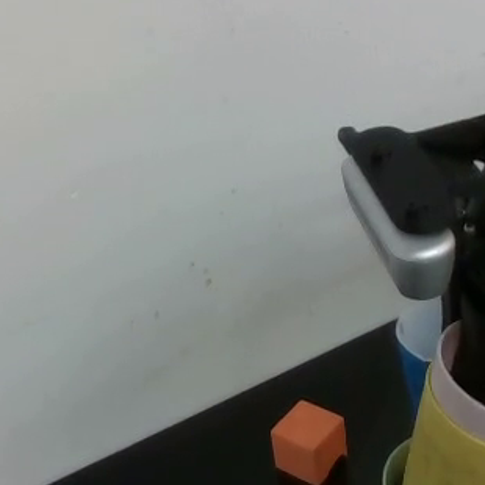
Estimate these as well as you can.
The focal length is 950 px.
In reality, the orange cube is 53 mm wide.
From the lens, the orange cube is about 645 mm away.
